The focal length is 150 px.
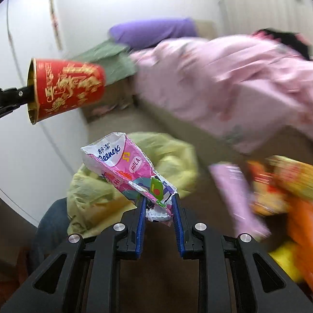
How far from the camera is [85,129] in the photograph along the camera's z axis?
1.383m

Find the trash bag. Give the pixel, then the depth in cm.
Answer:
[177,159], 25.2 cm

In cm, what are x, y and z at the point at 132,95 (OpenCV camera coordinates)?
(-28.9, -72.9, 166.0)

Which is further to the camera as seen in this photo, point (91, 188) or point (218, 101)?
point (218, 101)

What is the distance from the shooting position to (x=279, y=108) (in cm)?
28.0

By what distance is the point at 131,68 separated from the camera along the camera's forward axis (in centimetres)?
120.4

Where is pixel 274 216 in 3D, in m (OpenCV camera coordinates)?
(0.158, 0.079, 0.141)

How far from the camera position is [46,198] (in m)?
0.368

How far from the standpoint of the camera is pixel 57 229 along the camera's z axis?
23.6 centimetres

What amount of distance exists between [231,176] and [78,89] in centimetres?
20.9

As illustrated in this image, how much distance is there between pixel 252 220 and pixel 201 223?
11.8 centimetres

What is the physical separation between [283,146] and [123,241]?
320 mm

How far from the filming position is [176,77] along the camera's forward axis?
70.4cm

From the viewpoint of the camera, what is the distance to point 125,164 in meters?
0.137

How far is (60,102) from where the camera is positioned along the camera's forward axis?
11.3 centimetres

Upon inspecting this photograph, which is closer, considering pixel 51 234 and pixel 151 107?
pixel 51 234

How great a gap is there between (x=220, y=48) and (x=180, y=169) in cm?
44.6

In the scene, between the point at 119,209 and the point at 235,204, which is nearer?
the point at 235,204
